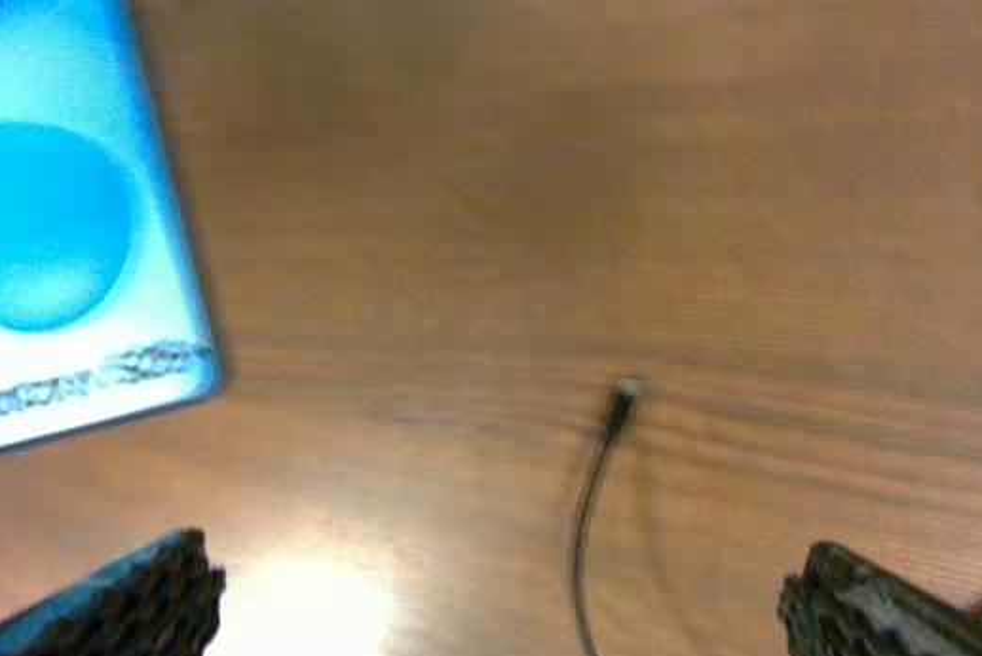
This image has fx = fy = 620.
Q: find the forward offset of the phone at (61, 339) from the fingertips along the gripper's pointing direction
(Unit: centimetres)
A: About 7.9cm along the axis.
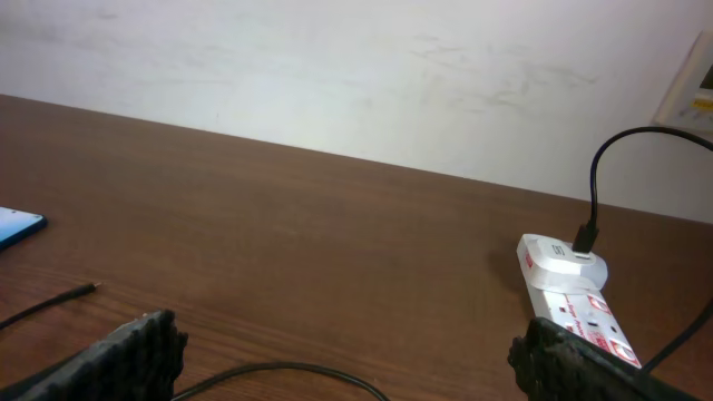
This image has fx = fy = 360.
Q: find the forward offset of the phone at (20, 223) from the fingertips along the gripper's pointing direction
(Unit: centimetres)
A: About 25.2cm along the axis.
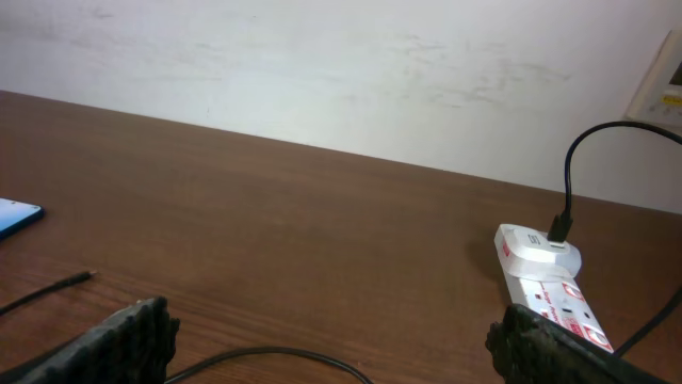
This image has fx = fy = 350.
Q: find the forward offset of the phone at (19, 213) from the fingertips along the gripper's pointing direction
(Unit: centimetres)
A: About 25.1cm along the axis.
